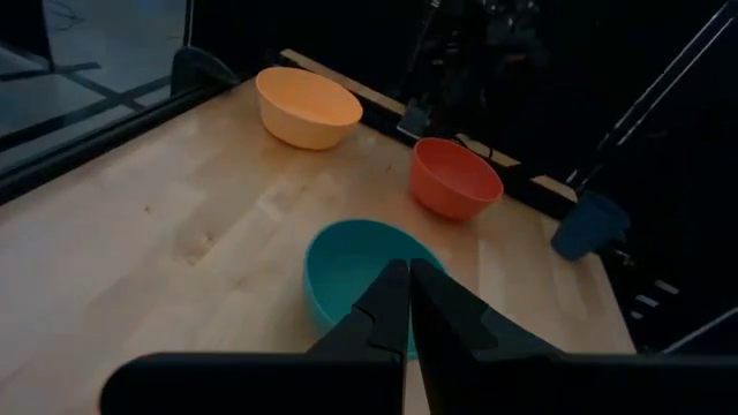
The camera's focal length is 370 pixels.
<question>So which is further, the teal bowl located at column 352, row 249 or the blue cup located at column 595, row 223?
A: the blue cup B: the teal bowl</question>
<answer>A</answer>
<question>I'm curious how long the blue cup located at column 595, row 223 is.
A: 21.1 cm B: 12.4 cm C: 35.8 cm D: 60.7 cm</question>
<answer>B</answer>
